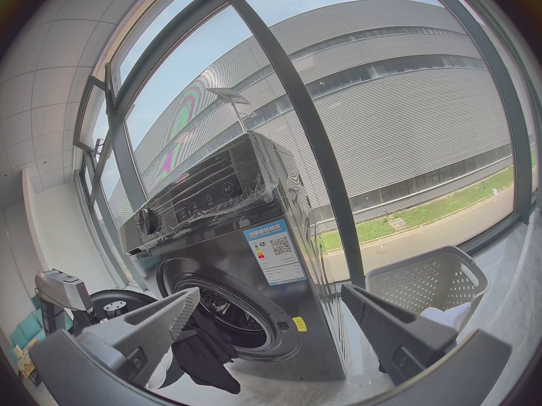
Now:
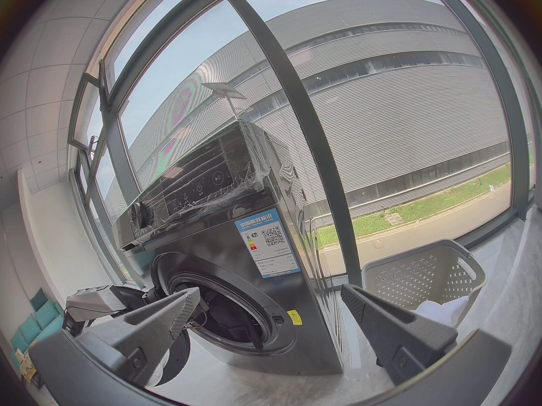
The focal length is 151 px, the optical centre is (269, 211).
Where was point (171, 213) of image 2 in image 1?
[180, 221]
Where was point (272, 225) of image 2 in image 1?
[280, 235]
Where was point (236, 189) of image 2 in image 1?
[245, 200]
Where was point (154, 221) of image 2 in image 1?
[162, 228]
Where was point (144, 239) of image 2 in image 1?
[151, 245]
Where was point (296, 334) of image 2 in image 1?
[301, 340]
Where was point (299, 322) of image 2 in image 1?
[304, 328]
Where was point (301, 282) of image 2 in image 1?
[306, 288]
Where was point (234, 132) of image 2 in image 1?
[243, 144]
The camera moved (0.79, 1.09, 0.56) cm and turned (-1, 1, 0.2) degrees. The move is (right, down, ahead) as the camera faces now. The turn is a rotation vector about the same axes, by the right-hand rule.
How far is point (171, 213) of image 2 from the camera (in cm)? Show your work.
Same point in image 1: (180, 221)
Lens distortion: too large to triangulate
Depth by eye ≈ 24.7 cm
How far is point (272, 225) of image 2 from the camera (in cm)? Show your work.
Same point in image 1: (280, 235)
Lens distortion: small
Without the rotation = (280, 235) rotated by (1, -1, -0.2) degrees = (277, 232)
Disparity in y = 232 - 225 = 7 px, too small to triangulate
Depth by eye ≈ 21.4 cm
